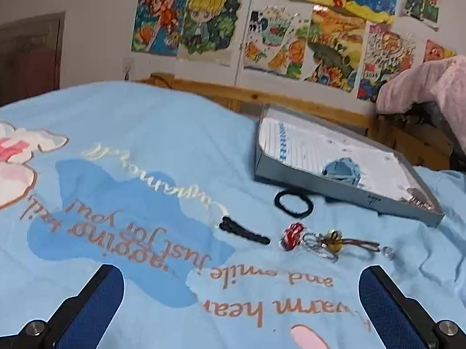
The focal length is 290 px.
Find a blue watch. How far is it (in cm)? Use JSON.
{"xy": [340, 170], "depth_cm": 41.8}
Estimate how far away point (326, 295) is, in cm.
23.1
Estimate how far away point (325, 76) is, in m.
1.178
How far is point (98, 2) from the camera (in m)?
1.091
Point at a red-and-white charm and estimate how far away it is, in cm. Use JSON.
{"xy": [291, 235], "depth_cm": 32.5}
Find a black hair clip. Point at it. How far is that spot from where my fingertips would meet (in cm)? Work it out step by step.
Where the fingertips would meet: at (241, 261), depth ≈ 13.1 cm
Black hair clip: at (240, 231), depth ≈ 30.7 cm
Forward = object depth − fingertip depth = 30.7 − 13.1 = 17.6 cm
Right of the fingertips ≈ -0.1 cm
Down from the fingertips ≈ 1.3 cm
Straight-line distance = √(forward² + right² + down²) = √(17.6² + (-0.1)² + 1.3²) = 17.6 cm
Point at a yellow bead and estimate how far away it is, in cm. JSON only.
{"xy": [332, 243], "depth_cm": 33.2}
